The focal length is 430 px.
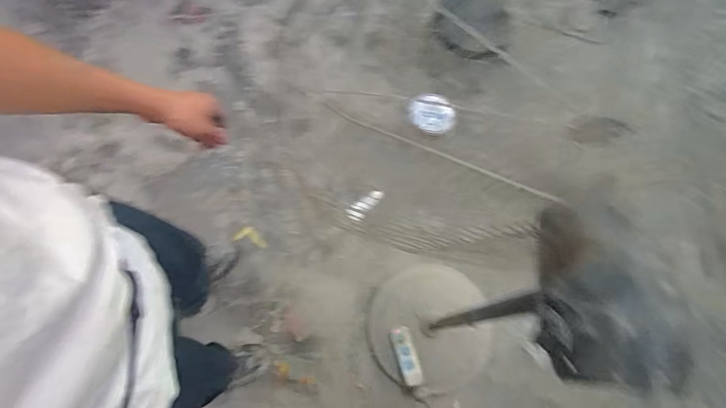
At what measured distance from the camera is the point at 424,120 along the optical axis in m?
1.486

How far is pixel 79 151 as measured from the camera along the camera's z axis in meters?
1.454

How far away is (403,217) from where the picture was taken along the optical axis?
1.548 metres

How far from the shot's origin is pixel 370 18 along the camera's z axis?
6.064ft

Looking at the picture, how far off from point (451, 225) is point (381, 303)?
0.367 meters

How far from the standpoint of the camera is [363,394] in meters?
1.356

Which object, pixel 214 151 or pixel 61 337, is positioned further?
pixel 214 151

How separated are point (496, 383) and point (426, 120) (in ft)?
2.994

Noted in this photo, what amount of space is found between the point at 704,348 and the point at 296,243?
4.547ft

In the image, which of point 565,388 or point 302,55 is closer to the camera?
point 565,388

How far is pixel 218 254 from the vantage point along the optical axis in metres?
1.419

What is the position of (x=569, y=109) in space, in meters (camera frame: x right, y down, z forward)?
(0.816, -0.371, 1.689)

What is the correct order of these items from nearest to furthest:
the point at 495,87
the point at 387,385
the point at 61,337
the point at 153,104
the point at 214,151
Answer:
the point at 61,337, the point at 153,104, the point at 387,385, the point at 214,151, the point at 495,87

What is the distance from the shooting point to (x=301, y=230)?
5.044ft

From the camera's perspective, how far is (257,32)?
5.681ft

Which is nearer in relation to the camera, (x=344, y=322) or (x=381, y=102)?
(x=344, y=322)

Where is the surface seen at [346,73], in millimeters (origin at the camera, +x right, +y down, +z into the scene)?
(-69, -531, 1748)

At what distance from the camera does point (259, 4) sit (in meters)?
1.760

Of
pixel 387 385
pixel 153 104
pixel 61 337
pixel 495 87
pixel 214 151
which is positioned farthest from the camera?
pixel 495 87

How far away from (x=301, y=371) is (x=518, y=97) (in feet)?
4.320

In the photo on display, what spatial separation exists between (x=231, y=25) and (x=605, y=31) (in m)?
1.548

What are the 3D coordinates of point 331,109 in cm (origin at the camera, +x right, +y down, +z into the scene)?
(-12.3, -37.3, 169.2)

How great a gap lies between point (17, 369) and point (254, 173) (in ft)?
4.319
